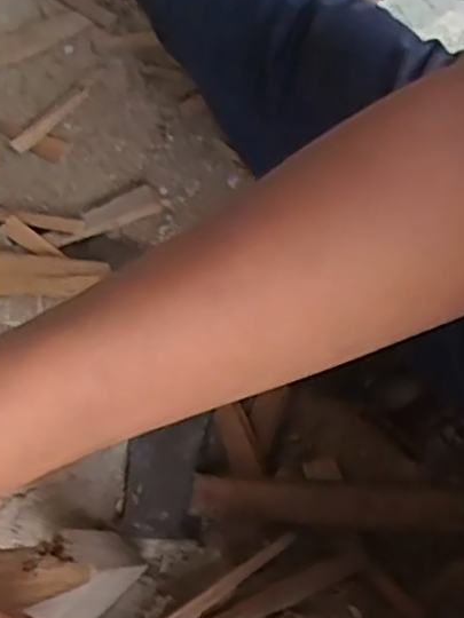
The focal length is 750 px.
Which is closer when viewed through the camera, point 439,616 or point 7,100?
point 439,616

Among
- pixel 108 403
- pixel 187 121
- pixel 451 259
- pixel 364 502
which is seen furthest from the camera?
pixel 187 121

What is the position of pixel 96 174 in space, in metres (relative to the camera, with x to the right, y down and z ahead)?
(-0.122, -0.120, 0.699)

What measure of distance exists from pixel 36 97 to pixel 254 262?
0.591 meters

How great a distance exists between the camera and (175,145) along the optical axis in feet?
2.285

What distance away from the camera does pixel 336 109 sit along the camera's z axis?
1.772 feet

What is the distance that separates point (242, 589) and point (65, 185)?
0.386 metres

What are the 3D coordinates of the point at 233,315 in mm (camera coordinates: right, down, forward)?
(0, 2, 190)

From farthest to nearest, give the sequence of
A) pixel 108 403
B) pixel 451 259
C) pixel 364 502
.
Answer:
pixel 364 502, pixel 451 259, pixel 108 403

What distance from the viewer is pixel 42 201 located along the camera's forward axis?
68.7 centimetres

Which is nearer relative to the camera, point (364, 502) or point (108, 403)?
point (108, 403)

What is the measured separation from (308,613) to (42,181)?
1.432 feet

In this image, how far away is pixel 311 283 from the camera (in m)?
0.195

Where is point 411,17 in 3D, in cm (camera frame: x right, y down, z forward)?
(17.4, -27.8, 73.8)

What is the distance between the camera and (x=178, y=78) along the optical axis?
2.346 feet

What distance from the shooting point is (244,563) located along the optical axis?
551mm

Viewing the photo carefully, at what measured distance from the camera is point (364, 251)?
198mm

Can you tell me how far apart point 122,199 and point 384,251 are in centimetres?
49.3

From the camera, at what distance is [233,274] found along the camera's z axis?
19.2cm

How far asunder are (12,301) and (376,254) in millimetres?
499

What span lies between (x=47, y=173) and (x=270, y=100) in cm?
23.3

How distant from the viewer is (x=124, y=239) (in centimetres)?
66.7
